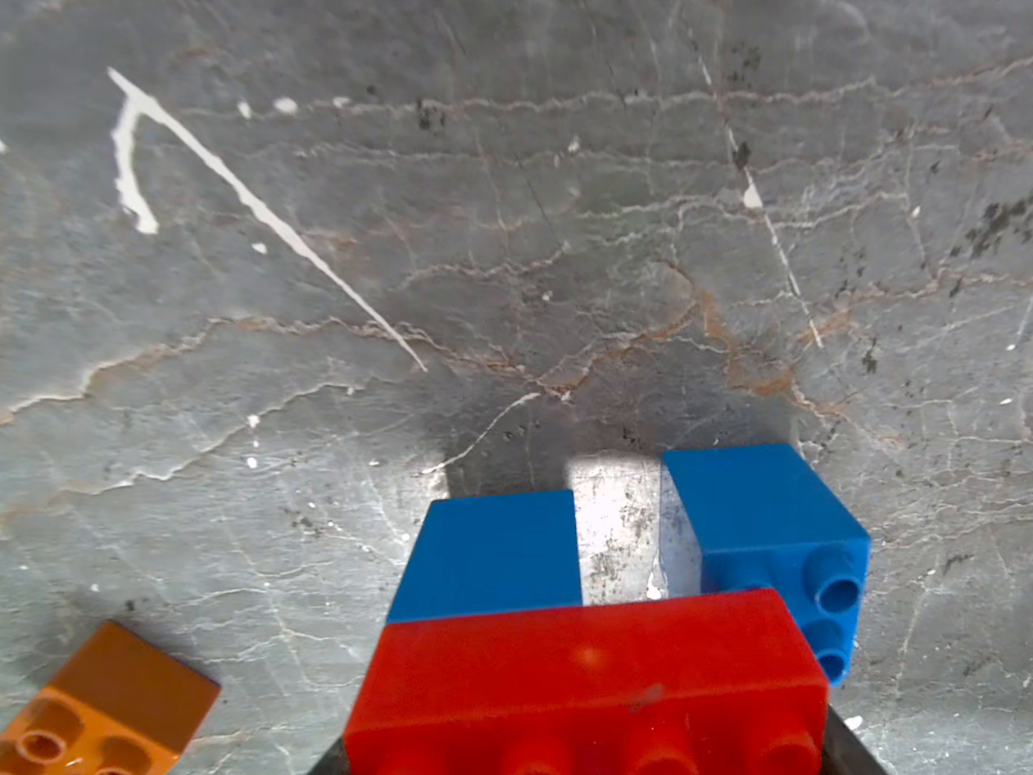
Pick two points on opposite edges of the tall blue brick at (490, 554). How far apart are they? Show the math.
Real size ≈ 3.2 cm
Edge pixels: (408, 562), (577, 547)
Size in the image = √((577 - 408)² + (562 - 547)²) = 170 px
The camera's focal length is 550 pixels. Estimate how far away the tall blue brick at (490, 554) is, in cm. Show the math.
Depth = focal length × real size / size in the image = 550 × 3.2 / 170 = 10.4 cm
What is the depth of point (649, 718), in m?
0.070
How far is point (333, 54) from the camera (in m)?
0.097
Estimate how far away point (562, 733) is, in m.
0.070
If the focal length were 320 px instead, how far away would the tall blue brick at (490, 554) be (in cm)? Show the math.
Depth = focal length × real size / size in the image = 320 × 3.2 / 170 = 6.0 cm
